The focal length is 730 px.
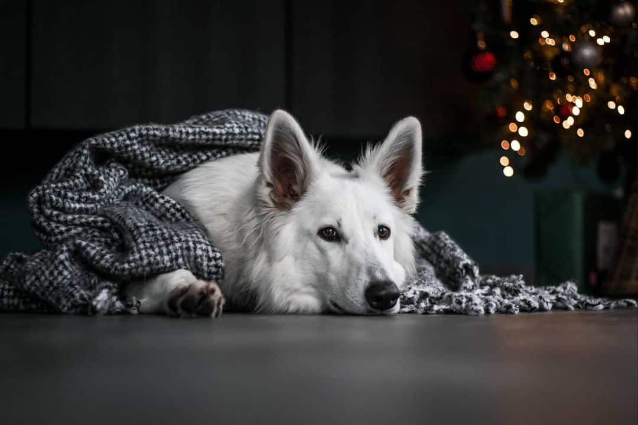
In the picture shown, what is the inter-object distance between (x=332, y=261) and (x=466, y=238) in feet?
10.6

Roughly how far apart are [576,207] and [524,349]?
2390 millimetres

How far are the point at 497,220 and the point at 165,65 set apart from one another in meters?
2.39

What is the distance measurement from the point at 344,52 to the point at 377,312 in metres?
2.59

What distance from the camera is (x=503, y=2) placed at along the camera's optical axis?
3.43 meters

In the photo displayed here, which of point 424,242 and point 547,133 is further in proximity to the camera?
point 547,133

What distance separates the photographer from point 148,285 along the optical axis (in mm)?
1693

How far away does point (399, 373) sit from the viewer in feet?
3.21

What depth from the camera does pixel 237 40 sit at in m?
3.85

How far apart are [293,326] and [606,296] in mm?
1957

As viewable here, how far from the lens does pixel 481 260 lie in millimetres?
4812

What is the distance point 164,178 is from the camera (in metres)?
2.12

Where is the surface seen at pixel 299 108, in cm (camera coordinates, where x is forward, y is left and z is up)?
(394, 10, 56)

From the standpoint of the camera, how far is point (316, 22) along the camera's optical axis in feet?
12.9

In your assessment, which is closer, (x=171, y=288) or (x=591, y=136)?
(x=171, y=288)

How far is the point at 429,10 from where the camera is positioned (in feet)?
13.4

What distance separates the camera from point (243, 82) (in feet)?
12.7

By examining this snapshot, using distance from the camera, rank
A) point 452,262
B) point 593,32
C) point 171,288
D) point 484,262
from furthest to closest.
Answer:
point 484,262, point 593,32, point 452,262, point 171,288

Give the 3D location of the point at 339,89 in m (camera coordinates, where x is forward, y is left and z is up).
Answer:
(3.99, -0.11, 0.67)

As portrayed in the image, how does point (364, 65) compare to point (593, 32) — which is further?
point (364, 65)

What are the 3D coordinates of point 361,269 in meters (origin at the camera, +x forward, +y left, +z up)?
(1.64, -0.09, -0.13)

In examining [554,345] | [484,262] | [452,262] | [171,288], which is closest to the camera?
[554,345]

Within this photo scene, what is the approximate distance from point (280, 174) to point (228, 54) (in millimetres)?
2163
